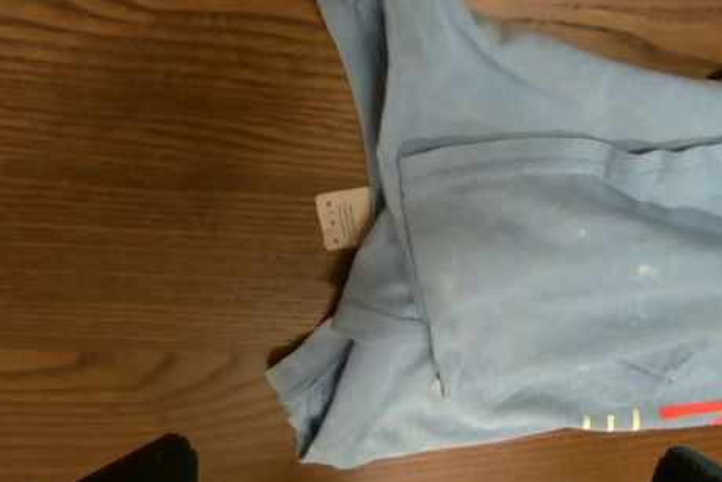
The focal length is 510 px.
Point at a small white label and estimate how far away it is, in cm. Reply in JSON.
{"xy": [344, 204], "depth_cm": 22.3}
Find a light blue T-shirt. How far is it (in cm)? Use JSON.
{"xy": [589, 284], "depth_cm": 23.0}
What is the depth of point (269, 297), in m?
0.240
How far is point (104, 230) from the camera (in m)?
0.216
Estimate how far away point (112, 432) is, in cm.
26.6
